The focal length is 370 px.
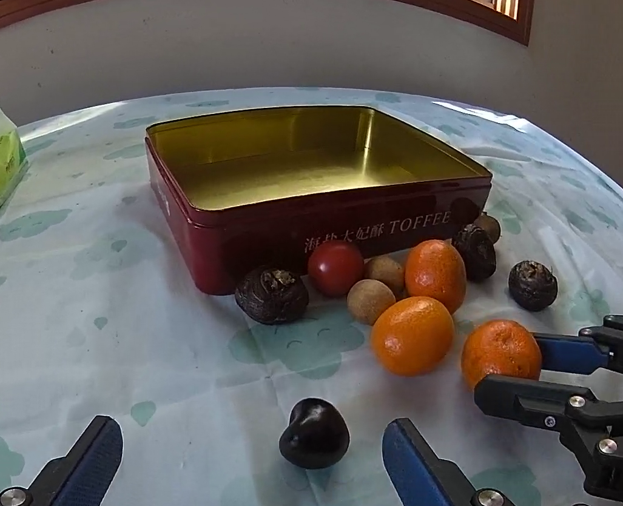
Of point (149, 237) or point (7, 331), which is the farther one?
point (149, 237)

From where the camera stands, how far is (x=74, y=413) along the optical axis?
12.5cm

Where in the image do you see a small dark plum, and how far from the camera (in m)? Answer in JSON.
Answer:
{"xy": [314, 432], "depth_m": 0.119}

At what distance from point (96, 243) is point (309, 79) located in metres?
0.662

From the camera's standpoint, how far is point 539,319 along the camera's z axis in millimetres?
213

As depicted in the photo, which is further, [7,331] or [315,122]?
[315,122]

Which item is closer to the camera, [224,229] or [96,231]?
[224,229]

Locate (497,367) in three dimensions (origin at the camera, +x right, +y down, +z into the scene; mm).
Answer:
(84, 46, 145)

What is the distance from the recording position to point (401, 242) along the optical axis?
0.251 meters

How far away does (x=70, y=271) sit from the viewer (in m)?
0.199

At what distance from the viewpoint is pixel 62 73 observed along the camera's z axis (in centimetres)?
55.8

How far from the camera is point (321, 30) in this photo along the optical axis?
2.288 ft

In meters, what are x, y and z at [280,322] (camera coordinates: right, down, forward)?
(-0.015, 0.034, 0.182)

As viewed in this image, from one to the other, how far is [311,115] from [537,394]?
1.040 ft

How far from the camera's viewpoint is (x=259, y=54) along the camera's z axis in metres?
0.690

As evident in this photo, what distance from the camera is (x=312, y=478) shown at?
12.2 cm

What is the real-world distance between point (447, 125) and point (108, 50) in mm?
632

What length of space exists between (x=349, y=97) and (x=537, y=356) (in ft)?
1.898
